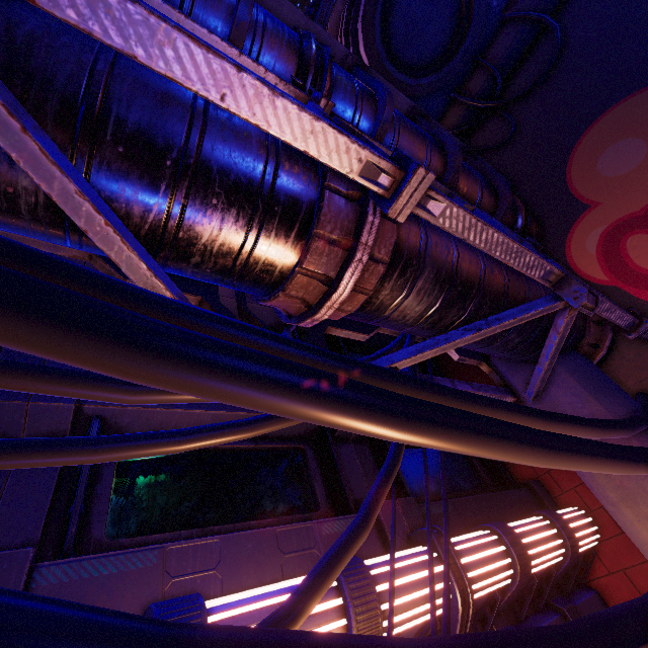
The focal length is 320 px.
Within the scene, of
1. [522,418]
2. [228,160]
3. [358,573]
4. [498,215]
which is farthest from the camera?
[498,215]

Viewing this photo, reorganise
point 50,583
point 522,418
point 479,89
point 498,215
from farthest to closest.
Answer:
point 479,89 → point 498,215 → point 50,583 → point 522,418

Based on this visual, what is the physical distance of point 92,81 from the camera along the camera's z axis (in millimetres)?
1665

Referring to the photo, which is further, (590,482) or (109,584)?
(590,482)

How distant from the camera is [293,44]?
12.5 ft

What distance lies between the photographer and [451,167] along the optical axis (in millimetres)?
5082

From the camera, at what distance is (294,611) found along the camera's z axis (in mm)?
1602

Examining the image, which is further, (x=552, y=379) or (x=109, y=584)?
(x=552, y=379)

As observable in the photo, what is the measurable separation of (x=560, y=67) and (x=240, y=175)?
9452mm

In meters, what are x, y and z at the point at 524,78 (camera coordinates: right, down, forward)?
(5.06, -6.18, 8.16)

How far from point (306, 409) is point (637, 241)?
24.7 feet

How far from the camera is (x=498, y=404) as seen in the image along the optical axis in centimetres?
214

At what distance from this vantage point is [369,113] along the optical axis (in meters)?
4.42

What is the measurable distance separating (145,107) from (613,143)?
329 inches

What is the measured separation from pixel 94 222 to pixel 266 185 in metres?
1.04

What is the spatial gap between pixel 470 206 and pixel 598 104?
502 centimetres

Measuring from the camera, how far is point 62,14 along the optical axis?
1252 mm

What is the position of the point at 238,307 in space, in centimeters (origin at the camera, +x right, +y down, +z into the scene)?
(-96, -19, 362)

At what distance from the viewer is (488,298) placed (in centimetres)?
363

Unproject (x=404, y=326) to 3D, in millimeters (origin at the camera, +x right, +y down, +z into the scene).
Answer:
(891, 28, 3586)

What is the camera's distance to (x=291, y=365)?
101cm

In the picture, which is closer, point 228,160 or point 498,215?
point 228,160

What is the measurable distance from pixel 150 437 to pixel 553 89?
10.4 metres
